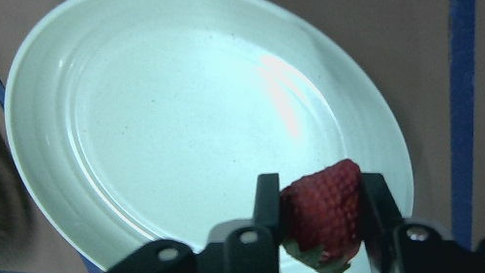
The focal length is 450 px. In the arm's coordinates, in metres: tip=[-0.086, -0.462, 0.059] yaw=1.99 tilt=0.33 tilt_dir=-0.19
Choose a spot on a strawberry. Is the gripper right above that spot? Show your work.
Strawberry: at (318, 205)
Where the gripper would land: (322, 202)
Gap right in the picture ~ 0.002 m
Gap up in the picture ~ 0.014 m
Picture right, in the arm's axes = (cos(yaw), sin(yaw)) = (cos(1.99), sin(1.99)) = (-0.407, 0.913)
Picture up, in the arm's axes = (-sin(yaw), cos(yaw)) = (-0.913, -0.407)
Move = gap right * picture right + gap up * picture up = 0.002 * (-0.407, 0.913) + 0.014 * (-0.913, -0.407) = (-0.014, -0.004) m
New position = tip + move = (-0.086, -0.462) + (-0.014, -0.004) = (-0.100, -0.466) m
Distance to move = sqrt((-0.014)**2 + (-0.004)**2) = 0.015 m
Lined up (within 0.02 m)? 0.015 < 0.02, so yes
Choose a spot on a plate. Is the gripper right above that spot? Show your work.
Plate: at (160, 91)
Where the gripper would land: (322, 202)
Gap right in the picture ~ -0.087 m
Gap up in the picture ~ 0.008 m
Picture right, in the arm's axes = (cos(yaw), sin(yaw)) = (cos(1.99), sin(1.99)) = (-0.407, 0.913)
Picture up, in the arm's axes = (-sin(yaw), cos(yaw)) = (-0.913, -0.407)
Move = gap right * picture right + gap up * picture up = -0.087 * (-0.407, 0.913) + 0.008 * (-0.913, -0.407) = (0.028, -0.083) m
New position = tip + move = (-0.086, -0.462) + (0.028, -0.083) = (-0.058, -0.545) m
Distance to move = sqrt(0.028**2 + (-0.083)**2) = 0.088 m
Lined up (within 0.02 m)? 0.088 >= 0.02, so no
